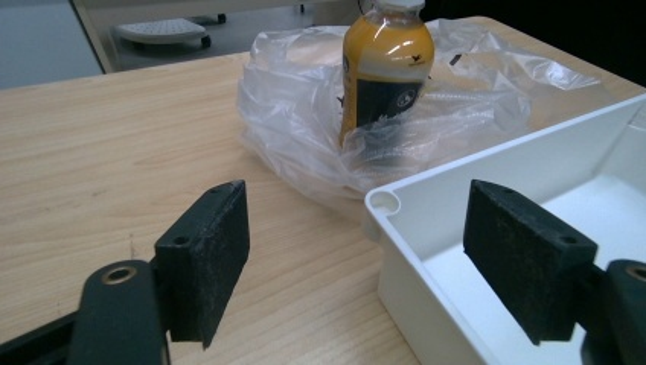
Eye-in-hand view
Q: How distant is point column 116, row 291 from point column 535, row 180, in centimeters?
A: Roughly 28.8 cm in a straight line.
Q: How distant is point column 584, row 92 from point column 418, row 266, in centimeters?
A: Roughly 26.7 cm in a straight line.
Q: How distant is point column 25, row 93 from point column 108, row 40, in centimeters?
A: Roughly 133.9 cm in a straight line.
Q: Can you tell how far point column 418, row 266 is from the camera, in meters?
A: It's roughly 0.149 m from the lens.
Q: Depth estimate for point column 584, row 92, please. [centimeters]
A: It's about 29.3 cm away.
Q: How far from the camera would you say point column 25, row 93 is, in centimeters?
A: The camera is 36.0 cm from point column 25, row 93.
